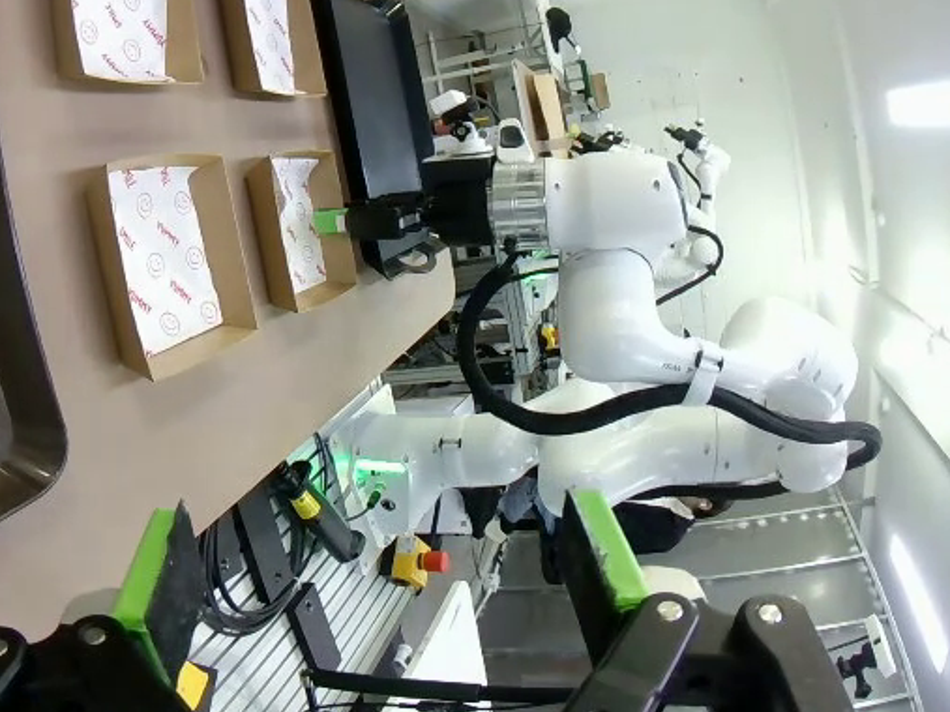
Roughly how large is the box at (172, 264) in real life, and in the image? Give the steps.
Actual span ≈ 15.5 cm
Opposite edges: (151, 156), (192, 364)
Apparent span = √((192 − 151)² + (364 − 156)²) = 212 px
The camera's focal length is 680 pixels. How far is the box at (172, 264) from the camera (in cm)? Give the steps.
Distance from the camera = focal length × actual span ÷ apparent span = 680 × 15.5 ÷ 212 = 49.7 cm
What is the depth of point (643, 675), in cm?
7.5
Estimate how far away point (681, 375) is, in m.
0.584
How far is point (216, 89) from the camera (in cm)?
55.6
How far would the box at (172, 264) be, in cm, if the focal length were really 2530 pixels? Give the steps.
Distance from the camera = focal length × actual span ÷ apparent span = 2530 × 15.5 ÷ 212 = 185.0 cm
